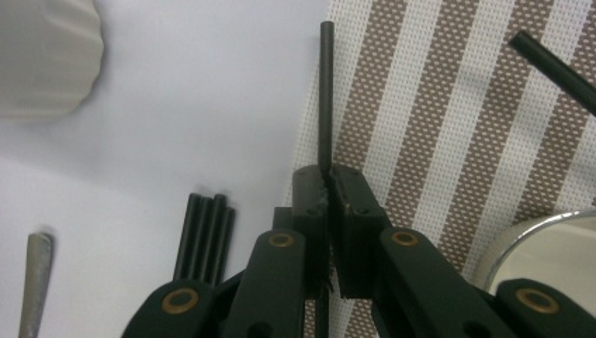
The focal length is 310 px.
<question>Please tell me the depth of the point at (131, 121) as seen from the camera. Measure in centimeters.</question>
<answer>approximately 11.9 cm</answer>
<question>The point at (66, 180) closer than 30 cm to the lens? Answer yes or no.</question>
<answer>yes</answer>
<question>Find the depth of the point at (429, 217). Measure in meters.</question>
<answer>approximately 0.111 m</answer>
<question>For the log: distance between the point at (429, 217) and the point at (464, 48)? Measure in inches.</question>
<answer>approximately 2.3 in</answer>
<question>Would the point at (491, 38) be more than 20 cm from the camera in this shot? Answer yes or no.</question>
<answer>no</answer>
